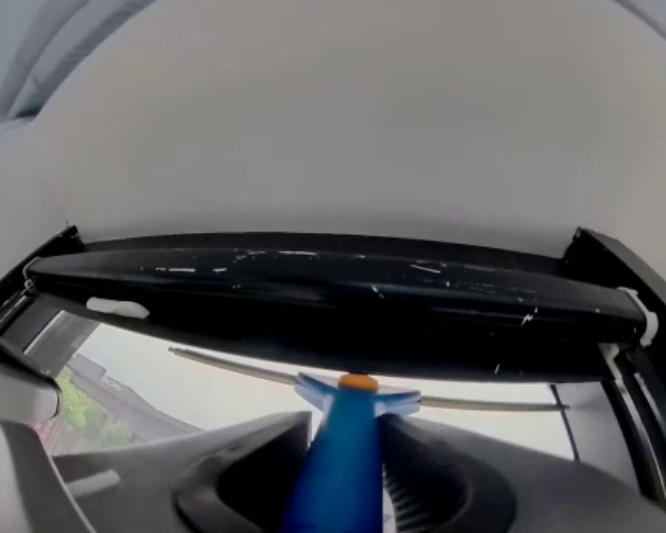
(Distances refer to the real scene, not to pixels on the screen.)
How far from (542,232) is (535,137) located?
0.332 feet

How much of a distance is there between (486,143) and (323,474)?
0.841ft

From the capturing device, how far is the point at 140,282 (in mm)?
144

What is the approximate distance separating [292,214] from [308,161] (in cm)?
5.8

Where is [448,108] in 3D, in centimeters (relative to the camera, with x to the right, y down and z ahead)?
(9.4, -13.7, 16.5)

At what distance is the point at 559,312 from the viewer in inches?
4.07

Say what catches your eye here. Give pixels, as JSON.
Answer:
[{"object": "squeegee", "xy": [332, 527]}, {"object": "blade", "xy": [495, 403]}]

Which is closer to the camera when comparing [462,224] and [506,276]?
[506,276]

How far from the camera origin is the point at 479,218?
207 mm

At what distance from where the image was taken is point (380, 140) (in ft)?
0.63

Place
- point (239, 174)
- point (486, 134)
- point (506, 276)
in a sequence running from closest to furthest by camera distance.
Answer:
point (506, 276)
point (486, 134)
point (239, 174)

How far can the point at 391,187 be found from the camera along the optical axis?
21.2cm

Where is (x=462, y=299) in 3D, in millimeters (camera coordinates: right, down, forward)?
(68, 16, 108)

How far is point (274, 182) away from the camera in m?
0.23

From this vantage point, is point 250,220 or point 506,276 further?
point 250,220

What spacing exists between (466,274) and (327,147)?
165 millimetres

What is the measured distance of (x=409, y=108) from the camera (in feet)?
0.57

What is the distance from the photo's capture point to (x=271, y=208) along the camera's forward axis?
0.810ft
